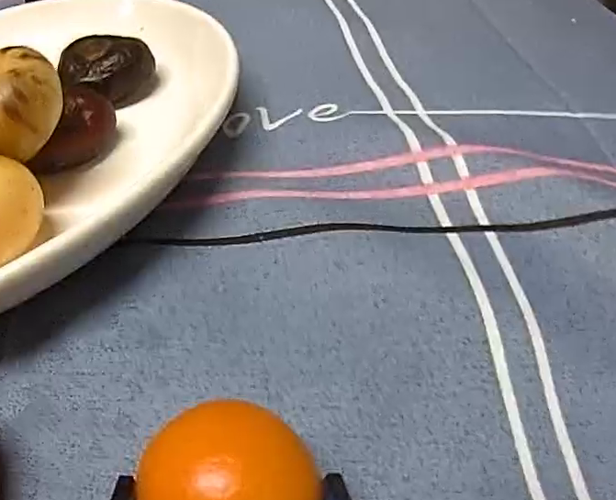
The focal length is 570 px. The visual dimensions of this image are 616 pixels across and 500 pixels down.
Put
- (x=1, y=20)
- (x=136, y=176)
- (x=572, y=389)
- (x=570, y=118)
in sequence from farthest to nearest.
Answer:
1. (x=1, y=20)
2. (x=570, y=118)
3. (x=136, y=176)
4. (x=572, y=389)

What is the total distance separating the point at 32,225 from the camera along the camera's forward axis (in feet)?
0.52

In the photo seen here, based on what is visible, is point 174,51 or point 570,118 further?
point 174,51

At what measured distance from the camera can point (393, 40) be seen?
281 mm

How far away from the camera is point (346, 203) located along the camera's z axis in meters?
0.19

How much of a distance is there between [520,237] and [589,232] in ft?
0.09

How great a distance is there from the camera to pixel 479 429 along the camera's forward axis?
13.5 centimetres

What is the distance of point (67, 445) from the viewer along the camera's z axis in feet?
0.43

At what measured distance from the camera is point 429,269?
0.17m

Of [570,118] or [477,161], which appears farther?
[570,118]

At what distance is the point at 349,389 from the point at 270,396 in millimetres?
21

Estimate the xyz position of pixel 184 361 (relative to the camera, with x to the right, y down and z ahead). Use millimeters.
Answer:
(-33, 30, 147)

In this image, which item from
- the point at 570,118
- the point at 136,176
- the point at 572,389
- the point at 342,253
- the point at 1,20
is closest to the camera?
the point at 572,389

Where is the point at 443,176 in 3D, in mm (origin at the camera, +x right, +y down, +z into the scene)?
(49, -27, 198)

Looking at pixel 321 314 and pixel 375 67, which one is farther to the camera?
pixel 375 67

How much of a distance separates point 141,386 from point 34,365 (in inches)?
1.41

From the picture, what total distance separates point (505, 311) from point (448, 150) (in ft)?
0.24

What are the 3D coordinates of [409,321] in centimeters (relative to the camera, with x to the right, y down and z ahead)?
(2.9, 1.9, 15.7)

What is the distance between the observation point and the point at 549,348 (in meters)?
0.15

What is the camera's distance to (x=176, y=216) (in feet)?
0.62

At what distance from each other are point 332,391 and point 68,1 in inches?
10.73

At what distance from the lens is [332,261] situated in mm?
172

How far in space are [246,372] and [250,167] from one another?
3.43 inches
